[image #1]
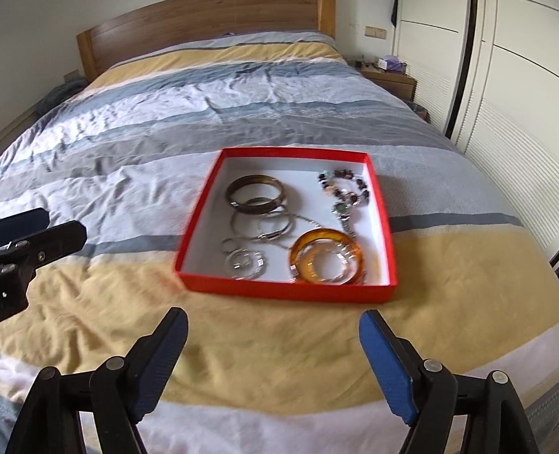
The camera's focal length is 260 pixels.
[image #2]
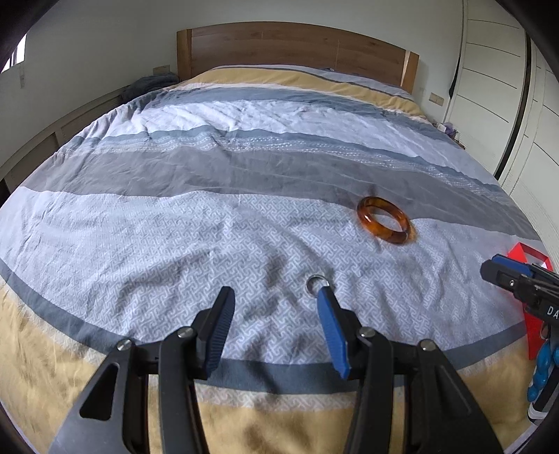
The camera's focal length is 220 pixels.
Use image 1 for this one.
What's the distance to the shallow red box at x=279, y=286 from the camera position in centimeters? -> 21.9 centimeters
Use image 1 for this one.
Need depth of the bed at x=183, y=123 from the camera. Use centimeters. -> 53.9 centimeters
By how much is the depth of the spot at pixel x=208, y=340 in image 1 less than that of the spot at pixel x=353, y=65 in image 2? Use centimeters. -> 92.8 centimeters
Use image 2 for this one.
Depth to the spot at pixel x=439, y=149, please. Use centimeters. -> 55.2 centimeters
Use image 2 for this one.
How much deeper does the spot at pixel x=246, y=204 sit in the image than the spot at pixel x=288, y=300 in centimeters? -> 7.6 centimeters
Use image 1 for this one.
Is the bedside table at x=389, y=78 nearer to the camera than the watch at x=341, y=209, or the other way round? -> the watch
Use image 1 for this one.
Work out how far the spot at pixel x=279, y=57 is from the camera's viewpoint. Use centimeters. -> 113.4 centimeters
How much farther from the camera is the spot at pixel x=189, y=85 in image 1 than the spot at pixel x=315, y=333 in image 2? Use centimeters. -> 67.2 centimeters
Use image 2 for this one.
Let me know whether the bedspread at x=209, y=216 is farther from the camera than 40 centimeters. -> no
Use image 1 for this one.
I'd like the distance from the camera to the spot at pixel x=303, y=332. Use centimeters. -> 21.3 centimeters
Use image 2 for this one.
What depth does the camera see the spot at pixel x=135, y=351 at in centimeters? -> 6.2 centimeters
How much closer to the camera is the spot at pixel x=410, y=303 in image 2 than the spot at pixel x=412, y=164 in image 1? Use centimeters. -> 22.1 centimeters
